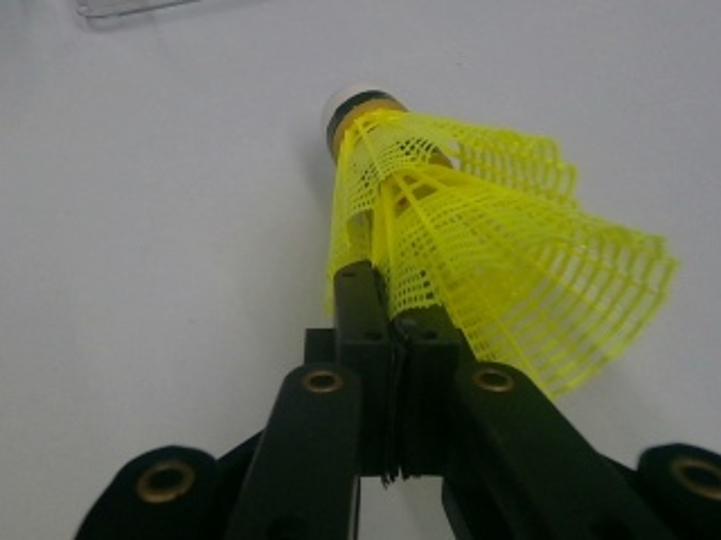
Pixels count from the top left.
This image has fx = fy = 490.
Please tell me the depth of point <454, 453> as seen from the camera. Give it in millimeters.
I'd estimate 73 millimeters.
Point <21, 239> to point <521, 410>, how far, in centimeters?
Roughly 14.1 centimeters.
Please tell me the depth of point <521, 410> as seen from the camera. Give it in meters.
Estimated at 0.065 meters.
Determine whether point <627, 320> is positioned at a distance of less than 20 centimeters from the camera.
yes
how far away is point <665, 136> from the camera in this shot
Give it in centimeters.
Close to 18.9 centimeters.
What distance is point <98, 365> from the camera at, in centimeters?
Somewhere near 12.0 centimeters.
